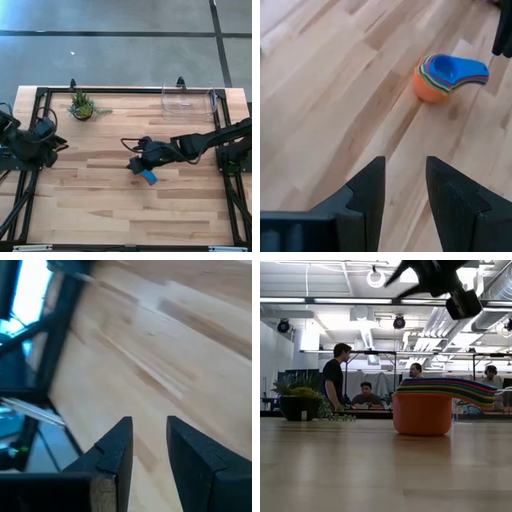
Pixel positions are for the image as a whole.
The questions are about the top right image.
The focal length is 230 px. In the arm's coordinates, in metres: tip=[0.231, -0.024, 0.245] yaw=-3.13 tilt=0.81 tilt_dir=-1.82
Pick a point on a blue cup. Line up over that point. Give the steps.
Blue cup: pixel (449, 68)
Going straight down, the gripper lands at: (350, 210)
Gap right in the image ≈ 0.154 m
Gap up in the image ≈ 0.236 m
Image right, in the arm's axes = (cos(yaw), sin(yaw)) = (cos(-3.13), sin(-3.13)) = (-1.000, -0.012)
Image up, in the arm's axes = (-sin(yaw), cos(yaw)) = (0.012, -1.000)
Move = gap right · image right + gap up · image up = 0.154 · (-1.000, -0.012) + 0.236 · (0.012, -1.000) = (-0.151, -0.238) m
New position = tip + move = (0.231, -0.024) + (-0.151, -0.238) = (0.080, -0.262) m
Distance to move = √((-0.151)² + (-0.238)²) = 0.282 m
Lined up already (within 0.02 m)? 0.282 ≥ 0.02, so no
